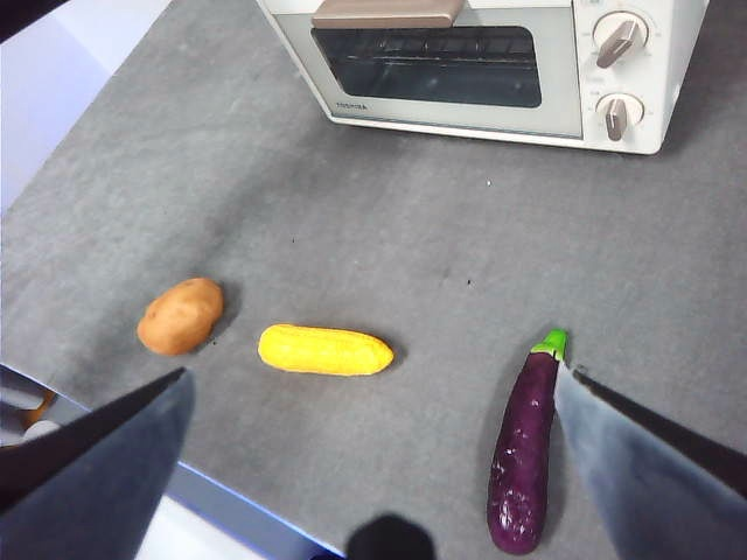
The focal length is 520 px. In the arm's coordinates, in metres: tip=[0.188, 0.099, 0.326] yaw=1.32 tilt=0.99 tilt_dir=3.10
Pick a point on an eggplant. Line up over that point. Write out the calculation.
Eggplant: at (517, 490)
Spot straight below the gripper: (509, 550)
Offset right in the image ≈ 0.011 m
Offset up in the image ≈ 0.035 m
Image right, in the arm's axes = (cos(yaw), sin(yaw)) = (cos(1.32), sin(1.32)) = (0.248, 0.969)
Image up, in the arm's axes = (-sin(yaw), cos(yaw)) = (-0.969, 0.248)
Move = offset right * image right + offset up * image up = 0.011 * (0.248, 0.969) + 0.035 * (-0.969, 0.248) = (-0.031, 0.019) m
Target = tip + move = (0.188, 0.099) + (-0.031, 0.019) = (0.157, 0.118) m
Length of the move = sqrt((-0.031)^2 + 0.019^2) = 0.036 m
Lined up to begin with (within 0.02 m)? 0.036 >= 0.02, so no
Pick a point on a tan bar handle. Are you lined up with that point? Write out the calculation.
Tan bar handle: at (398, 18)
Spot straight below the gripper: (509, 550)
Offset right in the image ≈ -0.022 m
Offset up in the image ≈ 0.349 m
Image right, in the arm's axes = (cos(yaw), sin(yaw)) = (cos(1.32), sin(1.32)) = (0.248, 0.969)
Image up, in the arm's axes = (-sin(yaw), cos(yaw)) = (-0.969, 0.248)
Move = offset right * image right + offset up * image up = -0.022 * (0.248, 0.969) + 0.349 * (-0.969, 0.248) = (-0.344, 0.065) m
Target = tip + move = (0.188, 0.099) + (-0.344, 0.065) = (-0.156, 0.164) m
Length of the move = sqrt((-0.344)^2 + 0.065^2) = 0.350 m
Lined up (within 0.02 m)? 0.350 >= 0.02, so no
